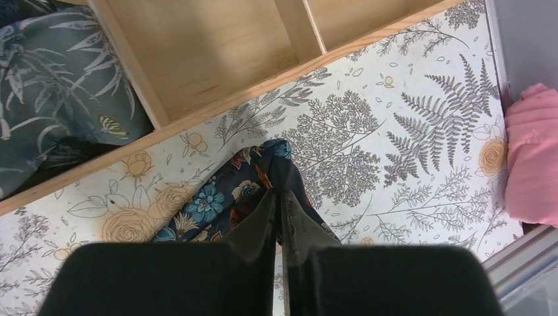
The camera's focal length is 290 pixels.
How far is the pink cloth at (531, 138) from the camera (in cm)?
30.1
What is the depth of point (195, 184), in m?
0.23
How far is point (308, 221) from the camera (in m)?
0.10
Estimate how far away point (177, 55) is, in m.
0.20
